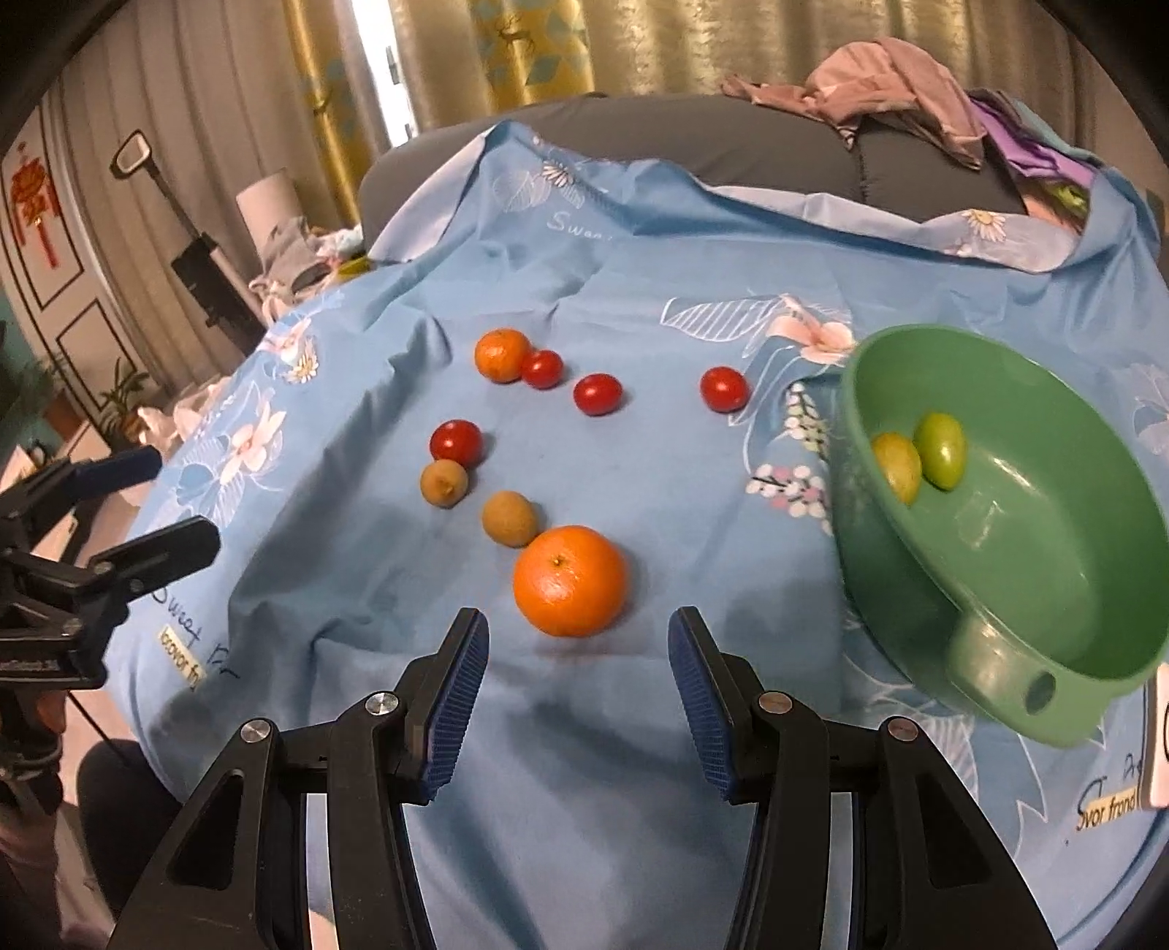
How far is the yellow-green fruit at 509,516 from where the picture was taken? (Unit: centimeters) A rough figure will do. Its depth is about 21 cm.
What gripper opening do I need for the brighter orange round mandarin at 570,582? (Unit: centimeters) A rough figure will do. Around 4 cm across.
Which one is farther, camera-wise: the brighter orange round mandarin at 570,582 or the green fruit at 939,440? The green fruit is further.
